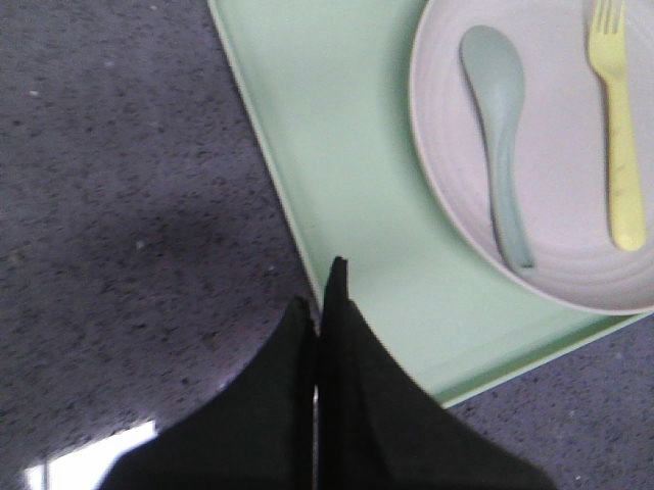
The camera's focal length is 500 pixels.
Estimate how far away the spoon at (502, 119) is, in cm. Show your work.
Real size ~ 14.1 cm
Endpoints: (485, 25), (530, 268)
Size in pixels = sqrt((530 - 485)**2 + (268 - 25)**2) = 247 px
Distance = focal length * real size / size in pixels = 500 * 14.1 / 247 = 28.5 cm
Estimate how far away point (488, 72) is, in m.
0.279
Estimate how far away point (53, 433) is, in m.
0.224
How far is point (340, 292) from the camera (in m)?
0.119
